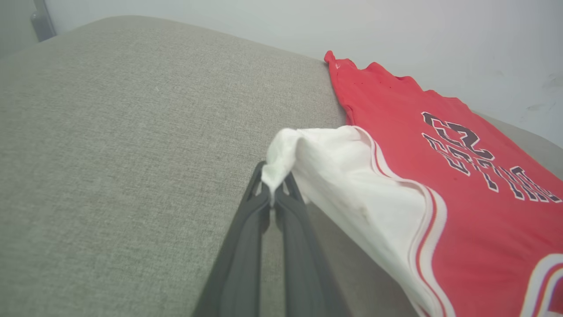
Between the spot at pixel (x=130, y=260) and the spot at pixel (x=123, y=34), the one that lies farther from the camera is the spot at pixel (x=123, y=34).
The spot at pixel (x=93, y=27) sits 305 mm from the camera.
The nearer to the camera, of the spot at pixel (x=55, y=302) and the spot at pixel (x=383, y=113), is the spot at pixel (x=55, y=302).
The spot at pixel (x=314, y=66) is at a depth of 363 mm.
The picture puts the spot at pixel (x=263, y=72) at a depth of 292 mm.
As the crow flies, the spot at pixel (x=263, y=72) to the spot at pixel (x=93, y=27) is 266 mm.
